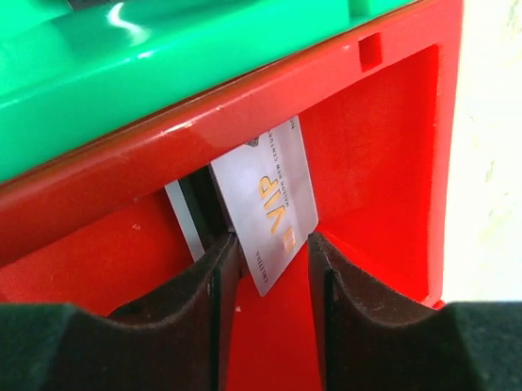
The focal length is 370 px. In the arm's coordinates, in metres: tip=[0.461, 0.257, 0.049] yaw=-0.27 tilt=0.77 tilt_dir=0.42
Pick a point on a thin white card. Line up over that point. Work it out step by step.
Thin white card: at (264, 182)
Spot straight below the gripper: (262, 231)
Error right in the image ≈ 0.004 m
Error up in the image ≈ 0.020 m
Image right, in the arm's axes = (cos(yaw), sin(yaw)) = (cos(-0.27), sin(-0.27)) = (0.964, -0.267)
Image up, in the arm's axes = (-sin(yaw), cos(yaw)) = (0.267, 0.964)
Move = error right × image right + error up × image up = 0.004 × (0.964, -0.267) + 0.020 × (0.267, 0.964) = (0.009, 0.018) m
Target = tip + move = (0.461, 0.257) + (0.009, 0.018) = (0.470, 0.275) m
Length of the move = √(0.009² + 0.018²) = 0.02012 m
Lined up before moving (within 0.02 m)? 0.02012 ≥ 0.02, so no
